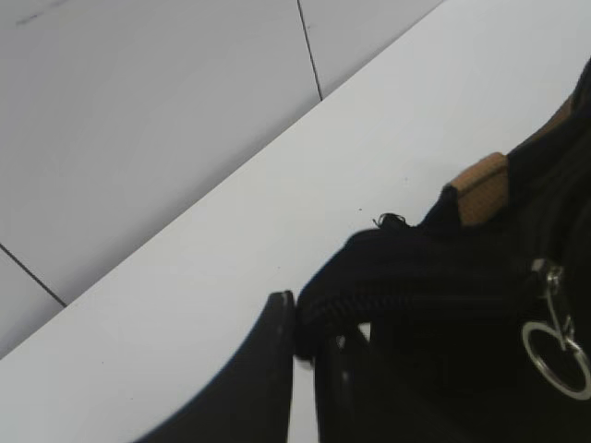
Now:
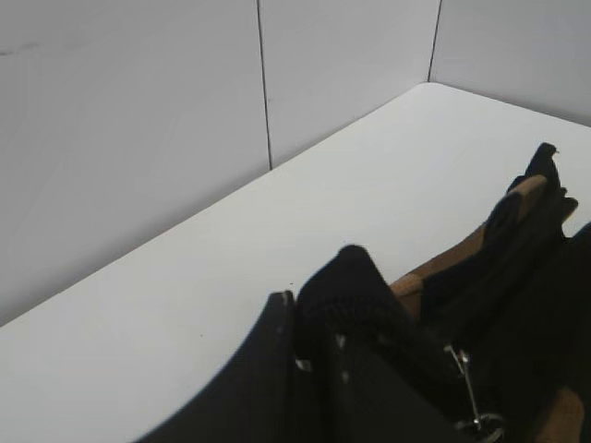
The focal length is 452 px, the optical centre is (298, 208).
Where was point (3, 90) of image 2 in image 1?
[46, 53]
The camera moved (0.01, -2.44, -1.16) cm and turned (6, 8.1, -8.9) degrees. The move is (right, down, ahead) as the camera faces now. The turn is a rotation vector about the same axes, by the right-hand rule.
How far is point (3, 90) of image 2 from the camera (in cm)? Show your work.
Match in image 1: (46, 53)
Lens distortion: small
Without the rotation = (46, 53) rotated by (-6, -8.1, 8.9) degrees = (-8, 49)
Shift in y = 49 - 90 = -41 px
Pixels from centre = 49 - 208 = -159 px
Depth = (focal length · move down - pixels from centre · move ahead) / shift = (452 · (-2.44) - (-159) · (-1.16)) / (-41) = (-1102.88 - 184.44) / (-41) = -1287.32 / (-41) = 31.4 cm
